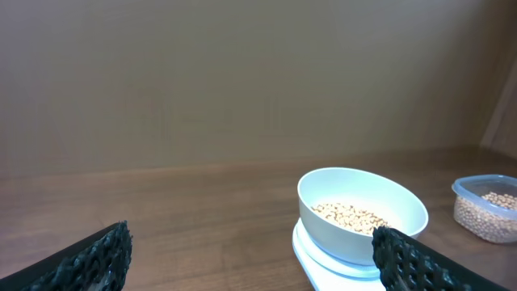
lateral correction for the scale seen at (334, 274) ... right
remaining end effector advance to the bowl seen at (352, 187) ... 28.8 cm
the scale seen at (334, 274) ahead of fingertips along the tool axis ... 15.4 cm
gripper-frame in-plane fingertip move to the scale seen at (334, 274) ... right by 9.6 cm, down by 21.7 cm
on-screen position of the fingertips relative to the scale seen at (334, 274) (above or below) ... above
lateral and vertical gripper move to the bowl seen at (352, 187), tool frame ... right by 15.4 cm, down by 17.8 cm
